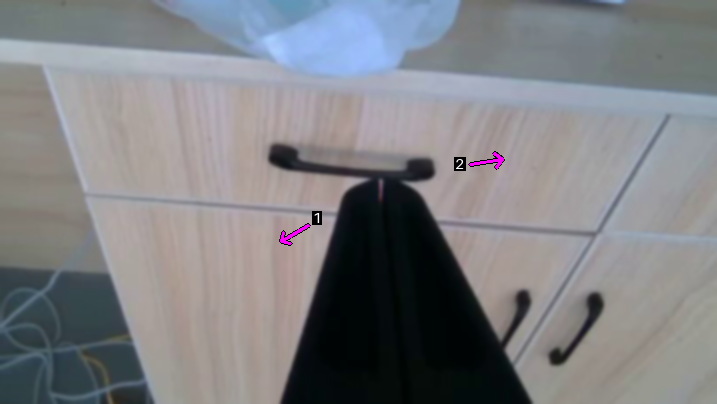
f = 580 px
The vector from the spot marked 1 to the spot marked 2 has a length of 201 mm.
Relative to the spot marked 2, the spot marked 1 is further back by 74 mm.
